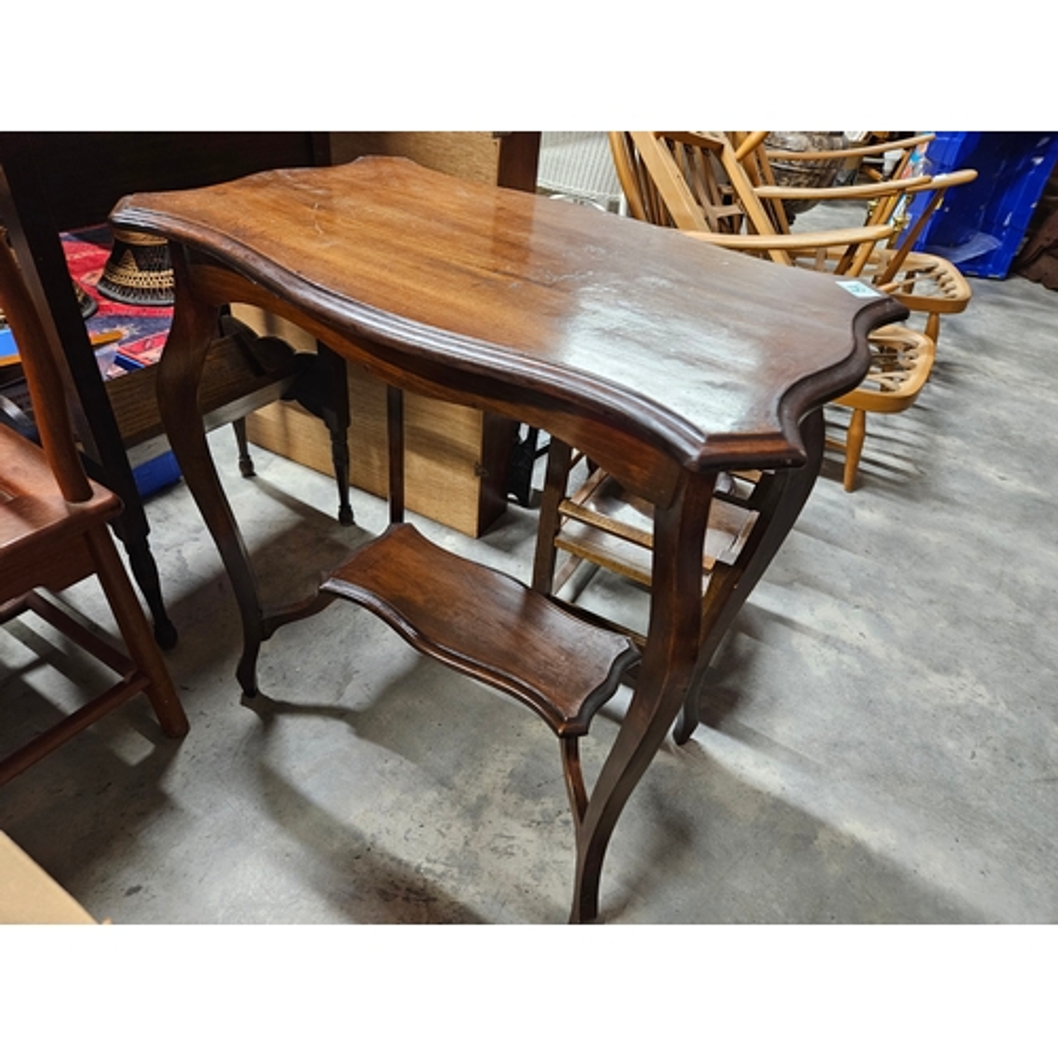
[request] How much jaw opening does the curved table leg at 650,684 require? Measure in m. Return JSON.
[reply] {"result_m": 0.05}
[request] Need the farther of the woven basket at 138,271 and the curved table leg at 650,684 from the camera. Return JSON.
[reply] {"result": "woven basket"}
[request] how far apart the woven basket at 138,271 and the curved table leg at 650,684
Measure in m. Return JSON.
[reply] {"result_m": 1.23}
